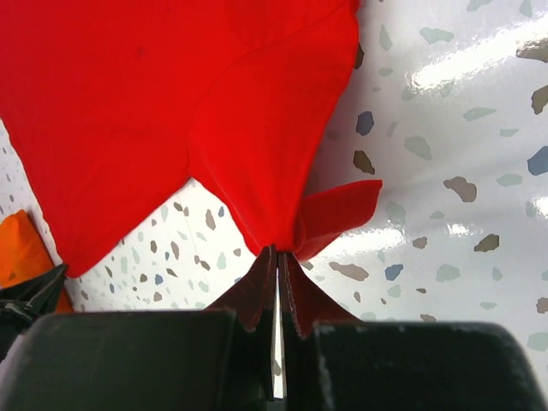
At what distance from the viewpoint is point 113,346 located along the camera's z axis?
0.032 m

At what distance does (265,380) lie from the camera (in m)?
0.066

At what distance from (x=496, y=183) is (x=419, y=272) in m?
0.073

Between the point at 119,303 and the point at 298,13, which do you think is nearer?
the point at 298,13

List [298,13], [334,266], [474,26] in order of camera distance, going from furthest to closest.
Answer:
[334,266], [298,13], [474,26]

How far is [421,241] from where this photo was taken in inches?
8.64

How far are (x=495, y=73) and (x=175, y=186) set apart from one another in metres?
0.278

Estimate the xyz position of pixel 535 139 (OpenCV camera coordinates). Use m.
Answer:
(0.133, -0.037, 0.174)

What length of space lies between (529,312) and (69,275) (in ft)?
1.929

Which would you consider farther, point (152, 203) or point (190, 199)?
point (152, 203)

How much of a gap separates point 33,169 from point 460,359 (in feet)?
2.117

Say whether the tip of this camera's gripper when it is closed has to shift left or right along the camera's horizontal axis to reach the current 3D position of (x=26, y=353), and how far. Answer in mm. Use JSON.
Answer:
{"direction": "left", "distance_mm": 23}

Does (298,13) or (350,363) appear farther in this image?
(298,13)

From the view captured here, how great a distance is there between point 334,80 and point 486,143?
3.94 inches

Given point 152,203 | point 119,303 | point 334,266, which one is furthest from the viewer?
point 119,303

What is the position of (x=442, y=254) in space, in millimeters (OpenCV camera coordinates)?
(103, 28, 214)

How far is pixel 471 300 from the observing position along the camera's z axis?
8.30 inches

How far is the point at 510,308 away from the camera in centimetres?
19.9

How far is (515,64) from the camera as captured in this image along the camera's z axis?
0.561 feet

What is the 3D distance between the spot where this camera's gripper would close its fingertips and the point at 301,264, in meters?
0.132

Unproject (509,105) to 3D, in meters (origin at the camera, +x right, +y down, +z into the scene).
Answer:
(0.121, -0.056, 0.177)

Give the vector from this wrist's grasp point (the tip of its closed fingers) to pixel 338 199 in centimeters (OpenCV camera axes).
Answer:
(3.3, -2.4, 3.8)

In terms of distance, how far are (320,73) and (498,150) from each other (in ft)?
0.388

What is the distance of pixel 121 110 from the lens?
36.1cm

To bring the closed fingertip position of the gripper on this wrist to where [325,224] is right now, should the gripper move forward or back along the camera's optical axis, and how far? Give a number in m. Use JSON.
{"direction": "forward", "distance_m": 0.032}

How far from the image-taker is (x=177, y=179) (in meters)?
0.336

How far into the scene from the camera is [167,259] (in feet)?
1.258
